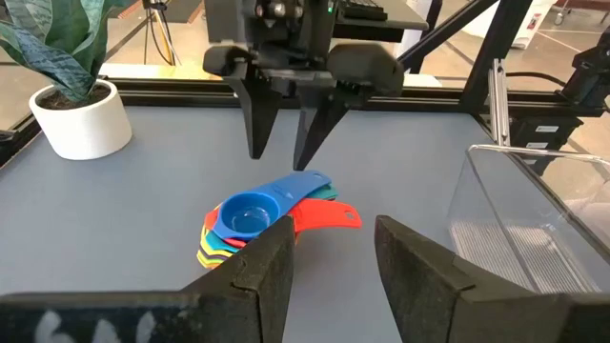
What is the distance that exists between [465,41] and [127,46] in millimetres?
3783

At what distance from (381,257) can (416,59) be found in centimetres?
50.5

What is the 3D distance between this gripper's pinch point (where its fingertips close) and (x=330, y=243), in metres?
0.231

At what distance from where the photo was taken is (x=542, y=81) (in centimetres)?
69.0

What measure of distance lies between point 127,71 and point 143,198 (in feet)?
1.177

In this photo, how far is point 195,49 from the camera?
3.010m

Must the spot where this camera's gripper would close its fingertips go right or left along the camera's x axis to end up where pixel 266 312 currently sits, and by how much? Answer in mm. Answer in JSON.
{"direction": "left", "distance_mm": 19}

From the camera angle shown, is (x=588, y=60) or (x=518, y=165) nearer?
(x=518, y=165)

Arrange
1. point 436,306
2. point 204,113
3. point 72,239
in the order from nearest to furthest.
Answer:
point 436,306 < point 72,239 < point 204,113

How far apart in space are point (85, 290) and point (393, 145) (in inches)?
16.71

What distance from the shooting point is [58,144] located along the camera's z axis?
0.393 metres

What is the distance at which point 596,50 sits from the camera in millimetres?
577

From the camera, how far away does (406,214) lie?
37.5 centimetres

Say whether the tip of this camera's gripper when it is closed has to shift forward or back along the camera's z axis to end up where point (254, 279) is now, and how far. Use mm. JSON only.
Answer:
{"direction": "back", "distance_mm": 47}

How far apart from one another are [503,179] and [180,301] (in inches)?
15.18

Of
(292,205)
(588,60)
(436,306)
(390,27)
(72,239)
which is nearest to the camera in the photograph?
(436,306)

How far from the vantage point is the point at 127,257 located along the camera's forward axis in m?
0.302

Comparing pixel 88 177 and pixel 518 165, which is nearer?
pixel 518 165

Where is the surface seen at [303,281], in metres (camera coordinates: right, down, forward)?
(-0.004, 0.103, 0.298)

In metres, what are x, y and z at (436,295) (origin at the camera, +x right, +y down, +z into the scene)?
(0.027, 0.026, 0.065)

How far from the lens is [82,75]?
1.203 ft

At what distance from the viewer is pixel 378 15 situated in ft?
2.708

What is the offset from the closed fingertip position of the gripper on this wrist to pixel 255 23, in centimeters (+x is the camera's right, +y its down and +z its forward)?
(-4.5, -12.1, 9.8)

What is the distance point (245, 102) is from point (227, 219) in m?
0.108

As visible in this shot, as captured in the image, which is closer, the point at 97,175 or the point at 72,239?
the point at 72,239

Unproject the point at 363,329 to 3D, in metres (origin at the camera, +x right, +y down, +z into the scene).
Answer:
(0.048, 0.134, 0.266)

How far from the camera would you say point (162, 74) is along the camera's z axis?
595 millimetres
